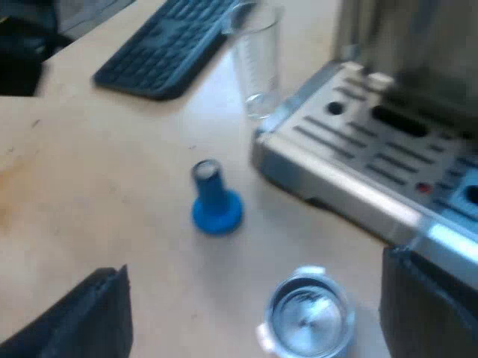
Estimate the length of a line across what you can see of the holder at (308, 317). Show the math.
Actual span ≈ 5.9 cm
Edges: (267, 311), (355, 311)
Span in pixels = 355 - 267 = 88 px
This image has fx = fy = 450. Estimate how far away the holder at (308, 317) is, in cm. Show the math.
Depth = focal length · actual span / span in pixels = 450 · 5.9 / 88 = 30.2 cm
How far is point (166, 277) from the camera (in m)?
0.416
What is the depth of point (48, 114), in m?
0.577
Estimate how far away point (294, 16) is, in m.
0.627
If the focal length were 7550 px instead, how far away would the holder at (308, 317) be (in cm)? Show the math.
Depth = focal length · actual span / span in pixels = 7550 · 5.9 / 88 = 506.2 cm
